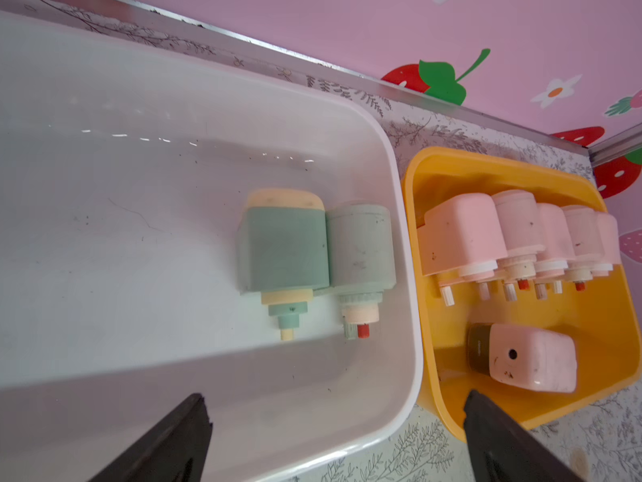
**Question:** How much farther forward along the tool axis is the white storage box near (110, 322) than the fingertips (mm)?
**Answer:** That'd be 87 mm.

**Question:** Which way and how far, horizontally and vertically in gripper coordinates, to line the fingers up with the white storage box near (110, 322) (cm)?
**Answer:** The in-plane displacement from the gripper axis to the white storage box near (110, 322) amounts to 16.4 cm to the left and 4.1 cm down.

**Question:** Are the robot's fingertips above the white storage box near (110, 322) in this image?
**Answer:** No.

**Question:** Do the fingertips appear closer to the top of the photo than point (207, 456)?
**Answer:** Yes.

